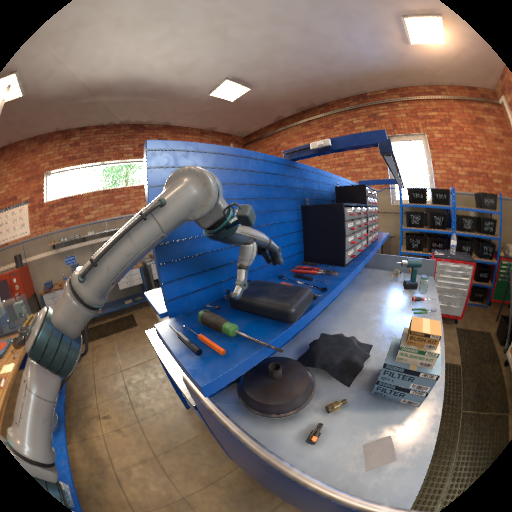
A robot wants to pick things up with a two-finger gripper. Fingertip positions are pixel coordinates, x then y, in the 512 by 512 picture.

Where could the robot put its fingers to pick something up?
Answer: [[333, 400], [339, 415]]

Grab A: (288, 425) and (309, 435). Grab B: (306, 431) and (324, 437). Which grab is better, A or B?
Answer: B

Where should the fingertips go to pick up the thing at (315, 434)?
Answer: [[307, 431], [323, 436]]

